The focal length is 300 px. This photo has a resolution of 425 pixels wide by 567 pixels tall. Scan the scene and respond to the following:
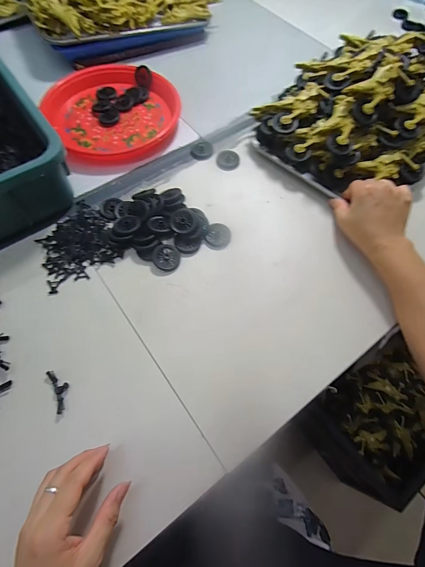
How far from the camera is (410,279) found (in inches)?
13.83

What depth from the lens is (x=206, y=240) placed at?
1.407 feet

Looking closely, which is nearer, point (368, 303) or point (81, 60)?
point (368, 303)

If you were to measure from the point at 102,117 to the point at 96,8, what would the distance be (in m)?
0.210

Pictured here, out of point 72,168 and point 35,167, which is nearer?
point 35,167

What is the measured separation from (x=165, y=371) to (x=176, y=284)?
0.113 metres

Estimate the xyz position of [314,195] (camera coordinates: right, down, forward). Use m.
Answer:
(0.161, -0.138, 0.468)

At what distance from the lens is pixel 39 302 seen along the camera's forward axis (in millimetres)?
380

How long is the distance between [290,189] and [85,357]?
1.263 feet

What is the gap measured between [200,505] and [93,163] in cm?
53.8

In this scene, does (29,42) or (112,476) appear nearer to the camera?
(112,476)

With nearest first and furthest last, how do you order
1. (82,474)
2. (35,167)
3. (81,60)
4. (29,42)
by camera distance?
(82,474) → (35,167) → (81,60) → (29,42)

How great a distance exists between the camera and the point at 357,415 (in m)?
0.807

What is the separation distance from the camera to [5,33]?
67.0cm

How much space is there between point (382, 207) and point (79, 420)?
0.435m

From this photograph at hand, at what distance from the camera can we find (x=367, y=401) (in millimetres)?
819

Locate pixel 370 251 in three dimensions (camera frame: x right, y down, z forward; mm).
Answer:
(204, -41, 384)

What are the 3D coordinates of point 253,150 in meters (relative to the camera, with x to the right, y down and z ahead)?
(0.069, -0.224, 0.502)

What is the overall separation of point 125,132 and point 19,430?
18.76 inches

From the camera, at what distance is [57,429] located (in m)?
0.320

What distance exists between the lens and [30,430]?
1.046ft

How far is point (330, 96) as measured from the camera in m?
0.454

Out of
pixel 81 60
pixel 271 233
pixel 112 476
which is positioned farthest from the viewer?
pixel 81 60
